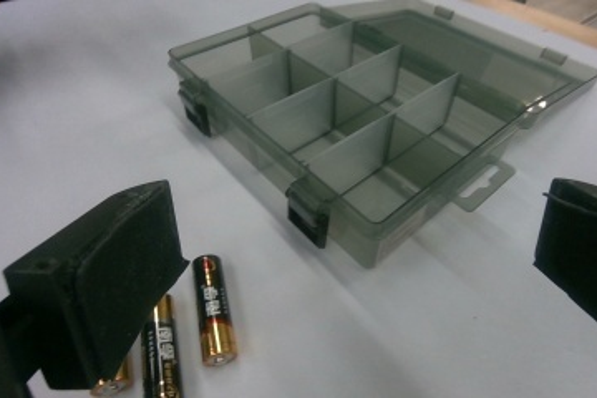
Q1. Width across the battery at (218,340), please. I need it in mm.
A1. 13 mm

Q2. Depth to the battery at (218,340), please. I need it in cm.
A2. 15.0 cm

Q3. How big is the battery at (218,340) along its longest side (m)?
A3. 0.050 m

